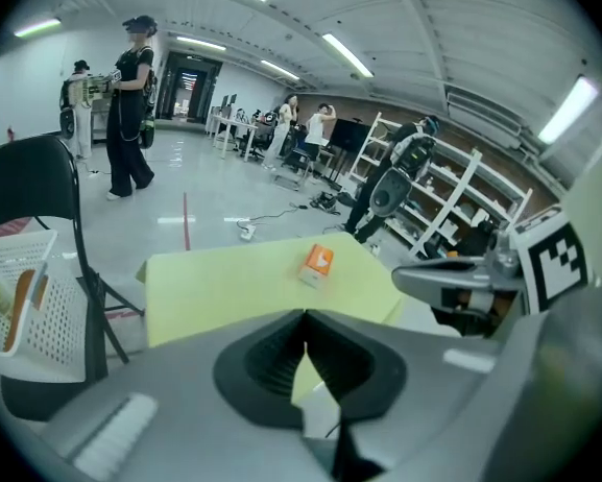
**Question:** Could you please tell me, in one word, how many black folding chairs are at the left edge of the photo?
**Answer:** One

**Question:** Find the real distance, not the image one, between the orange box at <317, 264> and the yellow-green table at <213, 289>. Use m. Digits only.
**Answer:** 0.33

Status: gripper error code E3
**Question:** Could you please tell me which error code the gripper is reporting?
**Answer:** Error code E3

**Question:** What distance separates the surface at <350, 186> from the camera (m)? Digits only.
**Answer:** 3.53

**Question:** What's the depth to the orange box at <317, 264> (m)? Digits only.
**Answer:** 0.53

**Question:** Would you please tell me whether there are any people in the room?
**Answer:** Yes, there are.

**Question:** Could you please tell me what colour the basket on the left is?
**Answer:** It is white.

